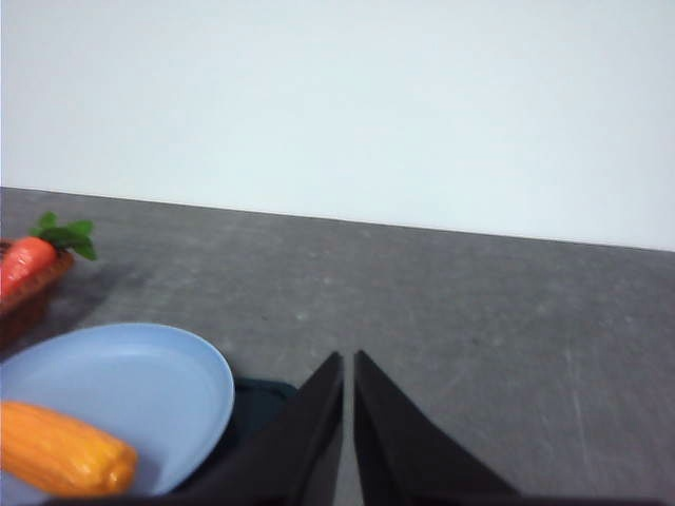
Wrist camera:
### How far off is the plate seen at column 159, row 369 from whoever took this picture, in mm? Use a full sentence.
The camera sees the plate seen at column 159, row 369 at a depth of 419 millimetres.

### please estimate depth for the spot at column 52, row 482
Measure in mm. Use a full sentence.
The distance between the lens and the spot at column 52, row 482 is 289 millimetres.

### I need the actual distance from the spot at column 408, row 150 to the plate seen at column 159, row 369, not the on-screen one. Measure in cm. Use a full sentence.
distance from the spot at column 408, row 150 to the plate seen at column 159, row 369 is roughly 46.6 centimetres

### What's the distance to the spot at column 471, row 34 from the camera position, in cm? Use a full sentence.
The estimated depth of the spot at column 471, row 34 from the camera is 63.7 centimetres.

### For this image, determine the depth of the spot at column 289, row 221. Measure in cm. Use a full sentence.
The camera sees the spot at column 289, row 221 at a depth of 75.4 centimetres.

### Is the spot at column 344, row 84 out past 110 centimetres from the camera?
nope

